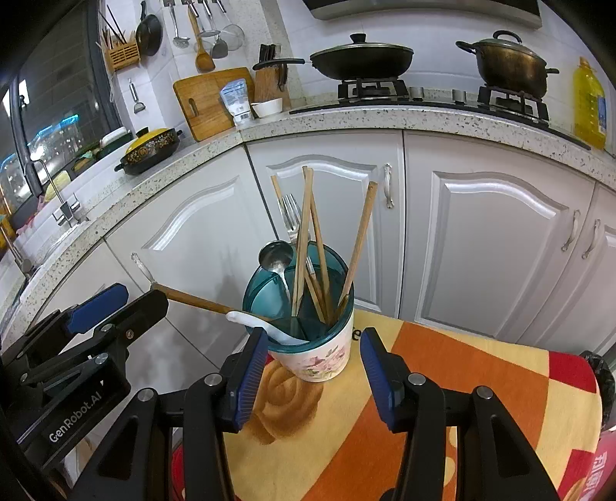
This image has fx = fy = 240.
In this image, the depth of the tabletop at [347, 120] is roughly 15.7 inches.
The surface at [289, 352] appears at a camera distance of 8.2 inches.
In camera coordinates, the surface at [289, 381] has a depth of 11.8 inches.
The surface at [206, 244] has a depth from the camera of 23.9 inches.
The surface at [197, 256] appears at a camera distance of 23.2 inches.
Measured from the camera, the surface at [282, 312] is 11.3 inches away.
